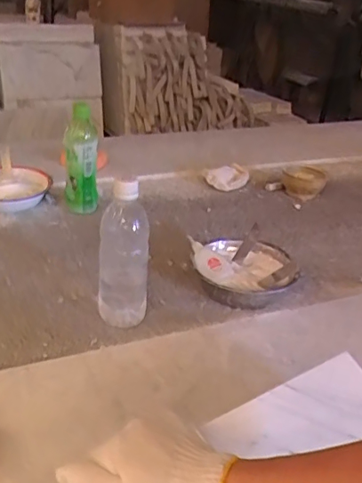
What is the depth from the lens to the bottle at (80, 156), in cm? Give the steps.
Edge pixels: (81, 101), (80, 213)
True size across the line of sight: about 21.2 cm
Size in the image = sqrt((81 - 80)^2 + (213 - 101)^2) = 112 px
Focal length: about 510 px
Depth = focal length * true size / size in the image = 510 * 21.2 / 112 = 96.5 cm
